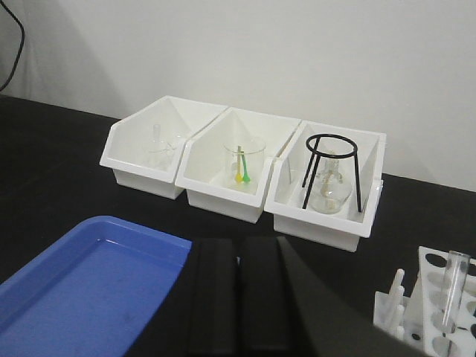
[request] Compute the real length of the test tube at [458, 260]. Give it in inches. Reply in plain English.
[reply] Based on the photo, the length of the test tube at [458, 260] is estimated at 2.9 in.
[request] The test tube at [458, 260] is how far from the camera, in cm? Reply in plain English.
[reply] The camera is separated from the test tube at [458, 260] by 34.3 cm.
